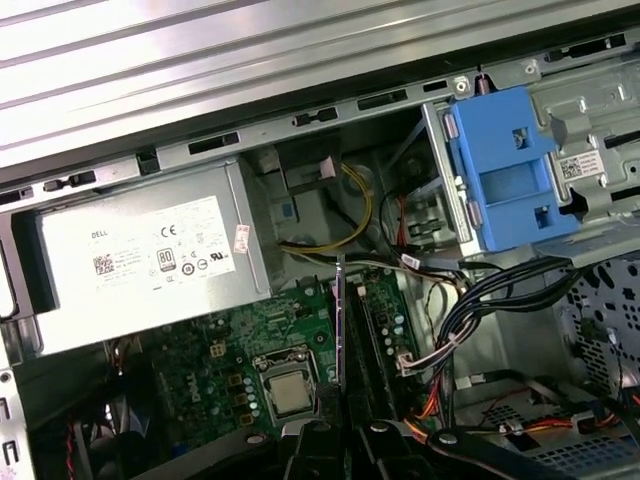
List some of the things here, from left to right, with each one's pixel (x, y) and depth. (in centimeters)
- green motherboard: [259, 364], 35.1 cm
- yellow wire: [360, 182], 31.2 cm
- black cable bundle: [465, 317], 29.4 cm
- blue plastic drive bracket: [500, 151], 20.5 cm

